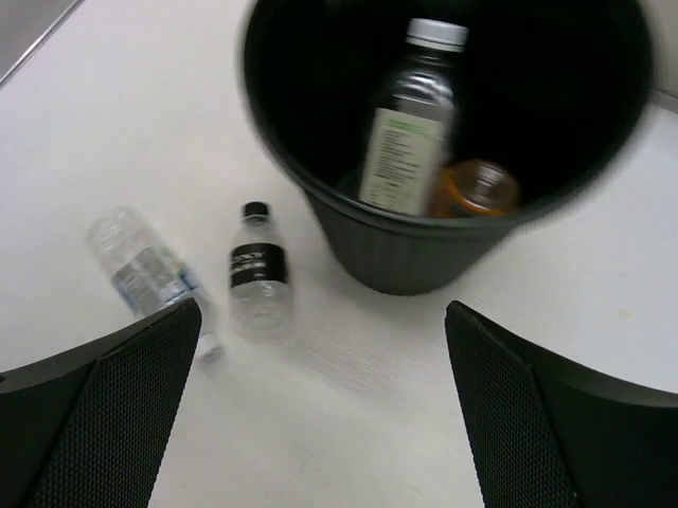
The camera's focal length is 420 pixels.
[request] Work out how far the yellow-capped orange-labelled bottle near x=479, y=188 is from the camera's viewpoint.
[reply] Around 367 mm.
[request] Judge whether the point at x=306, y=391 lies more than 200 mm away from the camera.
[reply] yes
[request] What's the length of the vector from the tall pale-labelled bottle near x=408, y=138 to the yellow-capped orange-labelled bottle near x=479, y=188?
[reply] It comes to 81 mm.
[request] What's the 3D distance the point at x=306, y=391 to the point at x=248, y=234?
[reply] I get 178 mm.
[request] Would the tall pale-labelled bottle near x=408, y=138 be farther from the viewpoint than the point at x=200, y=149?
[reply] no
